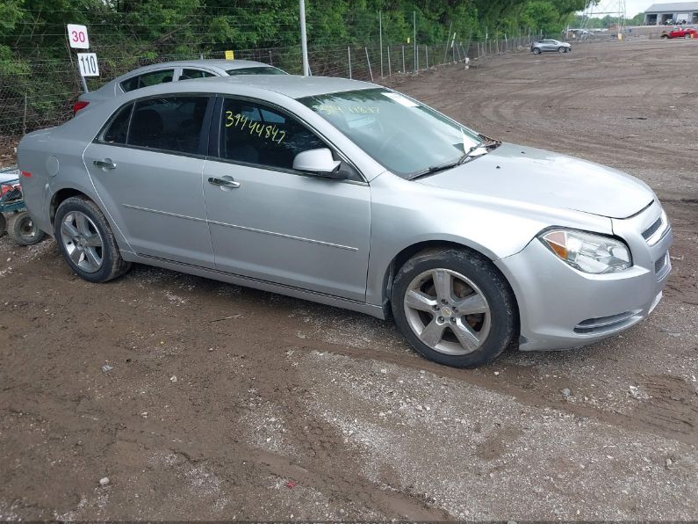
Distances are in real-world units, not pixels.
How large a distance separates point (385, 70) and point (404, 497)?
89.1 feet

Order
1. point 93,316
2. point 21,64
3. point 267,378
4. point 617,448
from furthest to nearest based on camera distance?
1. point 21,64
2. point 93,316
3. point 267,378
4. point 617,448

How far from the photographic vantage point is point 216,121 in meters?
4.54

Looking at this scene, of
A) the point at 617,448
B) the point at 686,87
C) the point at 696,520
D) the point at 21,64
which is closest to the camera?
the point at 696,520

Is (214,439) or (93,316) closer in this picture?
(214,439)

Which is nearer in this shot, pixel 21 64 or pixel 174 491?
pixel 174 491

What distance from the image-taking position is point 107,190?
501 cm

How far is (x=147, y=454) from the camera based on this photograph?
3.22 metres

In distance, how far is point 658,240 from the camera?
3823 millimetres

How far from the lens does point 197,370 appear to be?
4.01m

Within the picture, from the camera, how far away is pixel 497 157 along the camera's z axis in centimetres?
453

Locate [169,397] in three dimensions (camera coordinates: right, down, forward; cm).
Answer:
(-103, 78, 372)

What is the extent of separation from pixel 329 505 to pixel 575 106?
1550cm

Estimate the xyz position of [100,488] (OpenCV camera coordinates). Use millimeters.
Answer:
(-1146, 1043, 2979)

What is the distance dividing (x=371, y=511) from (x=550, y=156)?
117 inches

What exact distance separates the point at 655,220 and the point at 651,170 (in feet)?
18.4

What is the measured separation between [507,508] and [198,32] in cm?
1732

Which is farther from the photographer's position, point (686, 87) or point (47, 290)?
point (686, 87)

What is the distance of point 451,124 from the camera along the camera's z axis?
199 inches

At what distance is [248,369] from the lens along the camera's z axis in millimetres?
3997

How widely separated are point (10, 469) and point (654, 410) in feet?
10.8

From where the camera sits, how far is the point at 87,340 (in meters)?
4.46

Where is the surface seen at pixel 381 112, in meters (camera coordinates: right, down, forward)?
(0.23, -1.07, 4.61)
